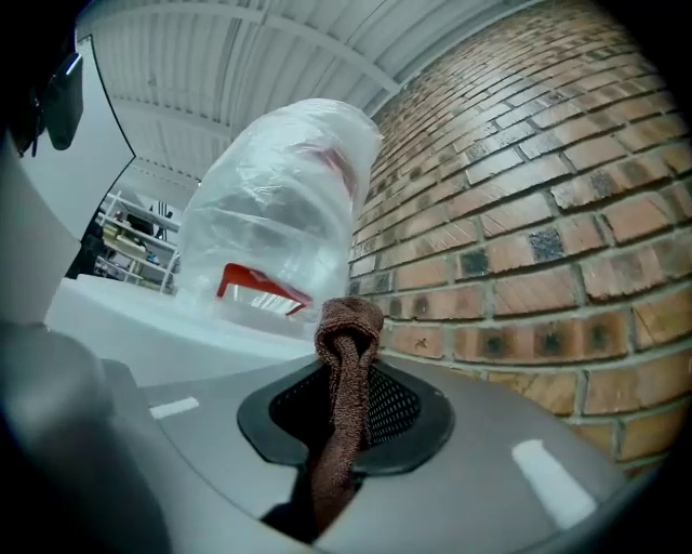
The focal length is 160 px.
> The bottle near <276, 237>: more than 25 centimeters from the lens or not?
no
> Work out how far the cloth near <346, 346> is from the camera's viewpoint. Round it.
about 8 centimeters
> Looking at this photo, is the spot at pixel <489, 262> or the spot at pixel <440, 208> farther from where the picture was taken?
the spot at pixel <440, 208>
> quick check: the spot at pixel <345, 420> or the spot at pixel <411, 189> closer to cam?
the spot at pixel <345, 420>
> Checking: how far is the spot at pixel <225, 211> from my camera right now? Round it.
about 13 centimeters
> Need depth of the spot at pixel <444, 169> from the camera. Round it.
about 31 centimeters
